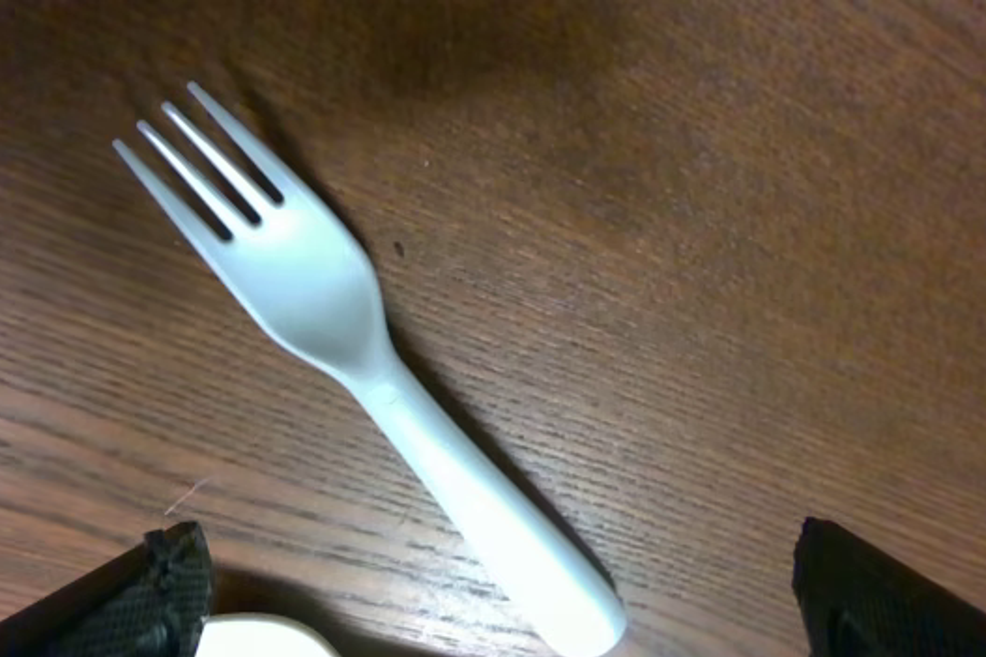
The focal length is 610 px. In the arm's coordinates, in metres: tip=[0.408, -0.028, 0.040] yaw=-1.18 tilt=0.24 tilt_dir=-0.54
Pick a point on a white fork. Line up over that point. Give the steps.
White fork: pixel (292, 264)
Going straight down, the gripper lands at: (453, 444)
Gap right in the image ~ -0.031 m
Gap up in the image ~ 0.040 m
Image right, in the arm's axes = (cos(yaw), sin(yaw)) = (cos(-1.18), sin(-1.18)) = (0.381, -0.925)
Image up, in the arm's axes = (-sin(yaw), cos(yaw)) = (0.925, 0.381)
Move = gap right * image right + gap up * image up = -0.031 * (0.381, -0.925) + 0.040 * (0.925, 0.381) = (0.025, 0.044) m
Target = tip + move = (0.408, -0.028) + (0.025, 0.044) = (0.433, 0.016) m
Length of the move = sqrt(0.025**2 + 0.044**2) = 0.051 m
Lined up before the move (within 0.02 m)? 0.051 >= 0.02, so no
